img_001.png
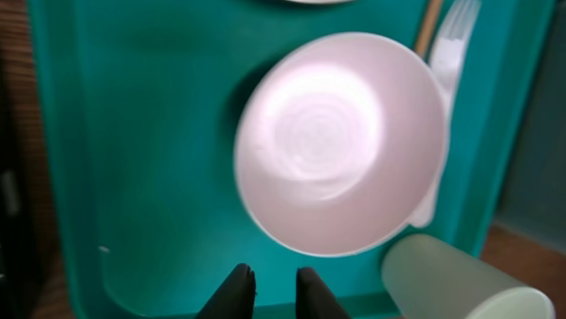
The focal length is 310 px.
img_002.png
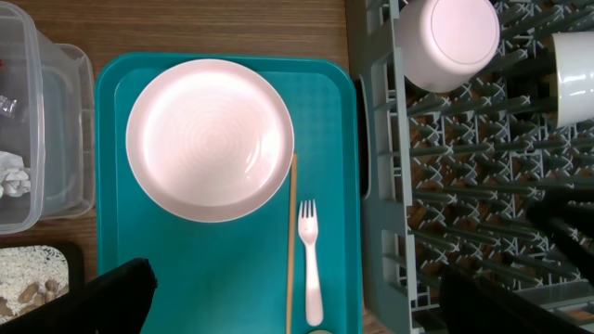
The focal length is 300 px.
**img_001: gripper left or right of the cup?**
left

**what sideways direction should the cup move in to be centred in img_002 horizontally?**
left

